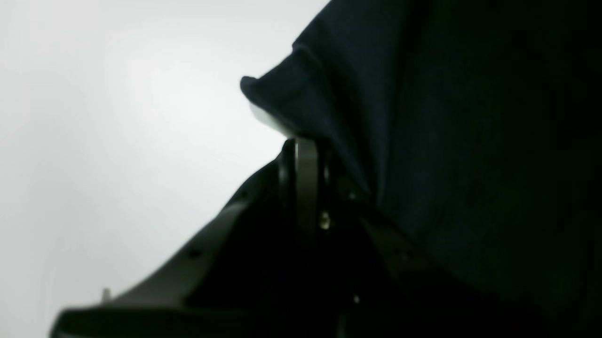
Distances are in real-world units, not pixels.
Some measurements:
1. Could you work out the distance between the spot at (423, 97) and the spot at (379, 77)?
0.024 m
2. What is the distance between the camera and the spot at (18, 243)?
0.134 m
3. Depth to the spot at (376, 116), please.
0.119 m
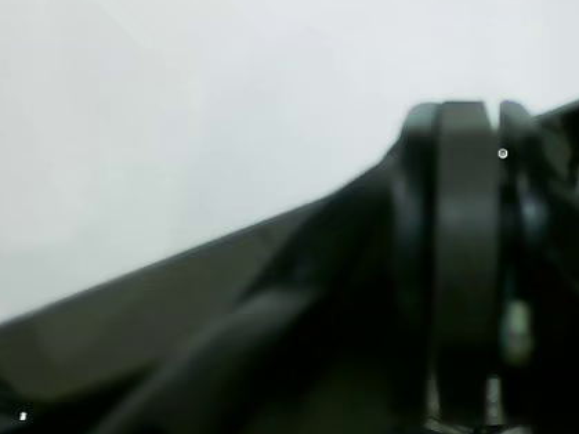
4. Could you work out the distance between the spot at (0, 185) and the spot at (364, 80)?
0.093 m
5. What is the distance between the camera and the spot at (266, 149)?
0.188 m
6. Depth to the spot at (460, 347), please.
0.092 m
